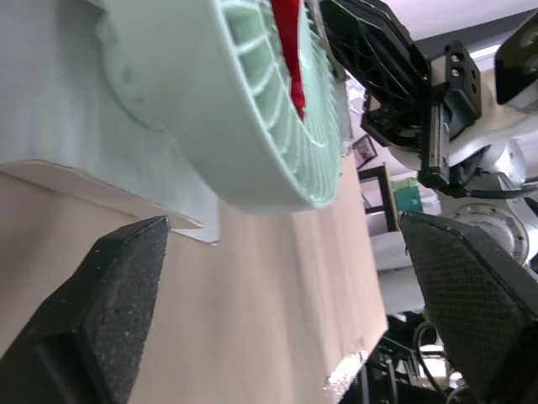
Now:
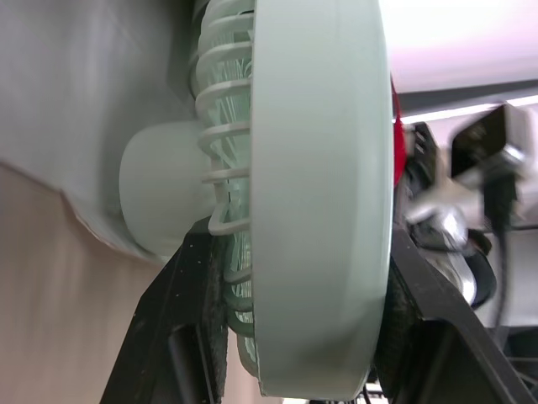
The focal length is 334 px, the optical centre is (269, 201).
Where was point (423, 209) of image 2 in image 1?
[467, 148]
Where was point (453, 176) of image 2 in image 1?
[502, 101]
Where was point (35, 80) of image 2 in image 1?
out of view
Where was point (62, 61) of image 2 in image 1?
out of view
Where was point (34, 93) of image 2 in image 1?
out of view
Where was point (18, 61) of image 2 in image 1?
out of view
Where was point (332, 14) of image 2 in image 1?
out of view
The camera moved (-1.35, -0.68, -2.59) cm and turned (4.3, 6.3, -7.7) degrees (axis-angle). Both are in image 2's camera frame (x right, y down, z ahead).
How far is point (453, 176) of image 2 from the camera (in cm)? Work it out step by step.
Same point in image 1: (502, 101)
Lens distortion: small
Without the rotation = (502, 101) rotated by (-4.3, -6.3, 7.7) degrees = (457, 160)
Parallax in y = 160 − 176 = -16 px
Pixels from centre = 160 − 201 = -41 px
Depth = (focal length × move down − pixels from centre × move ahead) ÷ parallax = (334 × (-0.68) − (-41) × (-2.59)) ÷ (-16) = (-227.12 − 106.19) ÷ (-16) = -333.31 ÷ (-16) = 20.8 cm
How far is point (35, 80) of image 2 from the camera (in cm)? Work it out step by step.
Same point in image 1: out of view, so can't triangulate
Depth by eye ≈ 9.7 cm
